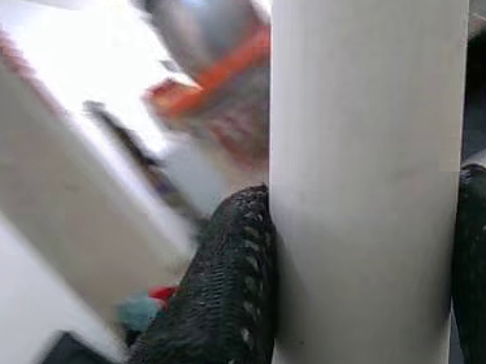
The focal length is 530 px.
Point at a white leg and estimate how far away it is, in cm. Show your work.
Pixel: (374, 193)
Edge pixels: (271, 188), (457, 193)
Size in pixels = √((457 − 271)² + (193 − 188)²) = 186 px
True size ≈ 2.9 cm
Distance = focal length × true size / size in pixels = 530 × 2.9 / 186 = 8.3 cm
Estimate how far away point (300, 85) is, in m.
0.08
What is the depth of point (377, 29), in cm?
7.0
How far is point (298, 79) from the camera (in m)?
0.08
